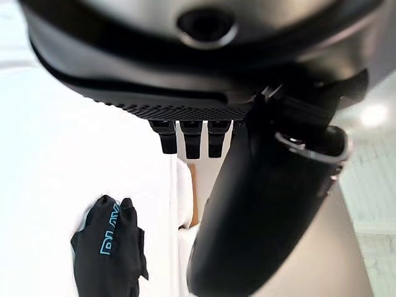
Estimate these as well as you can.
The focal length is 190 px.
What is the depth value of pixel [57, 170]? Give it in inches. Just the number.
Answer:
13.4
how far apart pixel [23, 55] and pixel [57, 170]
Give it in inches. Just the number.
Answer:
8.3
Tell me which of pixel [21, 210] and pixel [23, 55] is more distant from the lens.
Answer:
pixel [23, 55]
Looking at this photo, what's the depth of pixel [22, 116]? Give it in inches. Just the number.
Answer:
12.0
